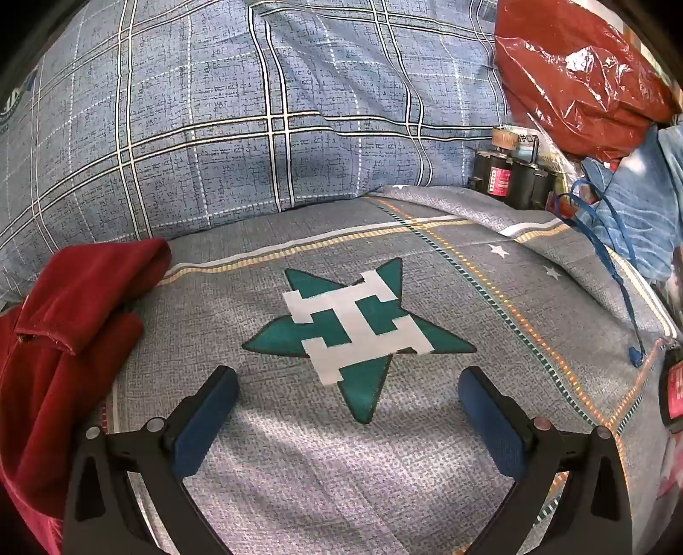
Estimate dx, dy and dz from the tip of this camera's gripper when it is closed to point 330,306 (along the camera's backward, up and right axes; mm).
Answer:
(-6, 28, -9)

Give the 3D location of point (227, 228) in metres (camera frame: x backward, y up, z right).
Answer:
(-0.211, 0.054, -0.104)

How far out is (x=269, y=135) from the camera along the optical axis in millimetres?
193

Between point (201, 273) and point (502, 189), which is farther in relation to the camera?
point (502, 189)

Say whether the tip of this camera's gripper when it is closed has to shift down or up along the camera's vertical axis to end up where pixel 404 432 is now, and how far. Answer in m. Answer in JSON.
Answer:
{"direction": "down", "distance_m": 0.020}

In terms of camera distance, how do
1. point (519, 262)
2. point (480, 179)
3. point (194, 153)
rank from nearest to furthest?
1. point (519, 262)
2. point (194, 153)
3. point (480, 179)

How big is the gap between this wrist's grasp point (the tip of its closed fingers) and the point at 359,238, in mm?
89

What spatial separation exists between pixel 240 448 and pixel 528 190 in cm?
32.1

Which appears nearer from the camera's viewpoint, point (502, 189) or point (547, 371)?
point (547, 371)

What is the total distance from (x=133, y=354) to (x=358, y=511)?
14.4cm

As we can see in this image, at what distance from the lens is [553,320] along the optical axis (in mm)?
120

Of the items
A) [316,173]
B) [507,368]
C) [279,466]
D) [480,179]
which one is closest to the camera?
[279,466]

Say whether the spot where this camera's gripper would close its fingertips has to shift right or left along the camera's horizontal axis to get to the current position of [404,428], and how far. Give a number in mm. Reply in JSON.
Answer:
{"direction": "right", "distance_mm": 22}

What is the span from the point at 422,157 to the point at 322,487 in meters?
0.289

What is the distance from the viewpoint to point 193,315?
135 millimetres

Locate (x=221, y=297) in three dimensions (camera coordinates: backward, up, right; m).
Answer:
(-0.144, -0.005, -0.074)

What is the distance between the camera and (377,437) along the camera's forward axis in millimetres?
89

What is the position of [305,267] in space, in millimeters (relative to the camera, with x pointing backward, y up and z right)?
(-159, 13, -24)

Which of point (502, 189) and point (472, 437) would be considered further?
point (502, 189)

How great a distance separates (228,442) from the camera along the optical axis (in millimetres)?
86

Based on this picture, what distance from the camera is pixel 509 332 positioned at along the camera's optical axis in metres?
0.118

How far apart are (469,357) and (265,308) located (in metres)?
0.106

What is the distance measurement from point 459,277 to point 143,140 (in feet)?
0.932

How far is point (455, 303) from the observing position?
13.3 cm

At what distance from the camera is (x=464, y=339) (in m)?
0.117

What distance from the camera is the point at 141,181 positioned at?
0.174m

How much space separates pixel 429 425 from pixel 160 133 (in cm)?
28.6
